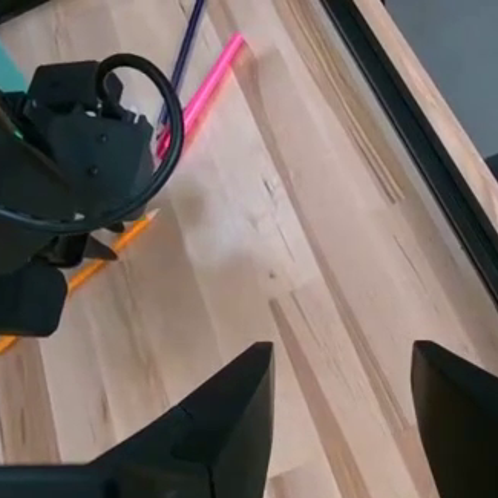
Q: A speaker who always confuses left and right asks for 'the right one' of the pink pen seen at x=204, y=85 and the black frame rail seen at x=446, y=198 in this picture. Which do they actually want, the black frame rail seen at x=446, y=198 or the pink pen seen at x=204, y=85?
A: the pink pen
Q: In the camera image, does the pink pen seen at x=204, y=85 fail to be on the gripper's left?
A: no
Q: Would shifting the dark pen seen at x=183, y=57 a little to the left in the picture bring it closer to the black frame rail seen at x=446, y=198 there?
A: no
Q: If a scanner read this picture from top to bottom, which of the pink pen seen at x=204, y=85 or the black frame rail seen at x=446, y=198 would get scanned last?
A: the black frame rail
